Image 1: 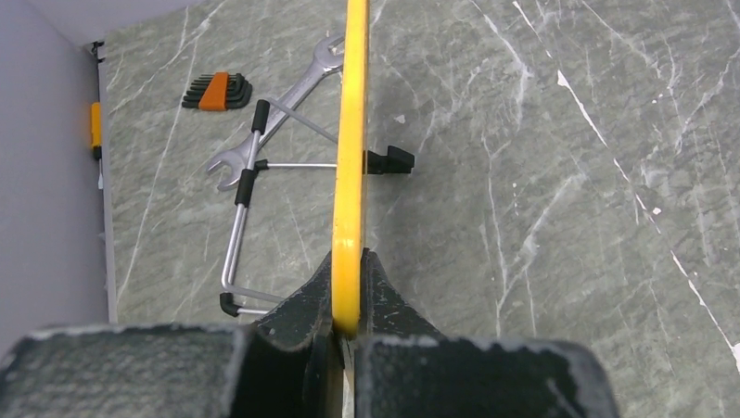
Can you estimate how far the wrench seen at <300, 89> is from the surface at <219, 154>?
115 millimetres.

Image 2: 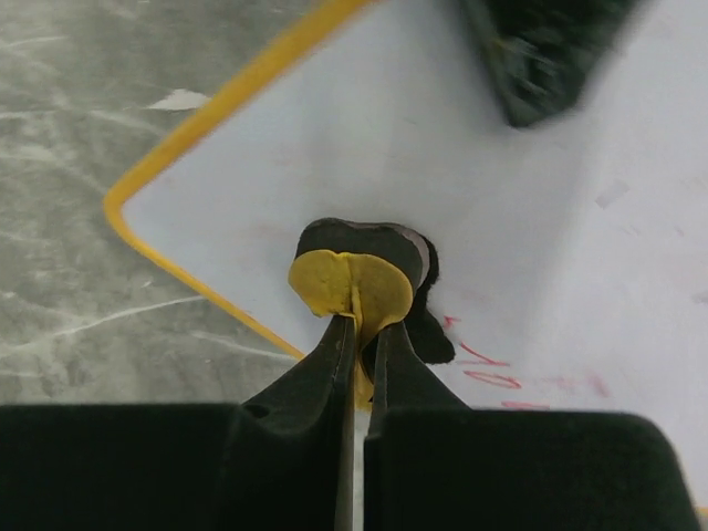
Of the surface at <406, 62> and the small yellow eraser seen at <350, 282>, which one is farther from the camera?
The small yellow eraser seen at <350, 282>.

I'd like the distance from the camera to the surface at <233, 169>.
124 millimetres.

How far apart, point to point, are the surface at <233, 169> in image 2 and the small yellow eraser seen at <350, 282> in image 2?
41 millimetres.

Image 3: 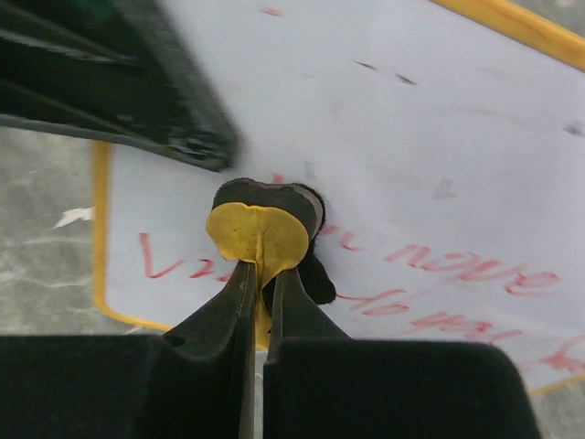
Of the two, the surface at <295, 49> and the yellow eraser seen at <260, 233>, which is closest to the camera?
The surface at <295, 49>.

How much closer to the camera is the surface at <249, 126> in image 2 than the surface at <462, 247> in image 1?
254 millimetres.

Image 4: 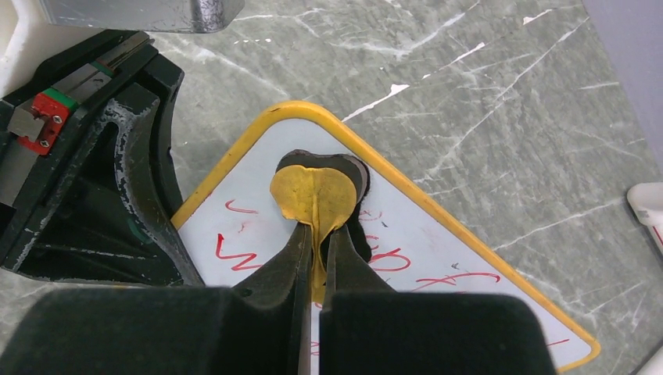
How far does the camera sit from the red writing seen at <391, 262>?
178 millimetres.

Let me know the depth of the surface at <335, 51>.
337 millimetres.

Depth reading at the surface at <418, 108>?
357 millimetres.

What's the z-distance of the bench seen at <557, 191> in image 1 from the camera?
378 millimetres.

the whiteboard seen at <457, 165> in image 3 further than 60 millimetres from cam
Yes.

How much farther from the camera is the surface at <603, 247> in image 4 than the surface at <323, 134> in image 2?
301 millimetres.

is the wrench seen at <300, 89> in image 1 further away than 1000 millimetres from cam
No.

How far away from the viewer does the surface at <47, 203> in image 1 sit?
395 millimetres.

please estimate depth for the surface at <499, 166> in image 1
395 millimetres.

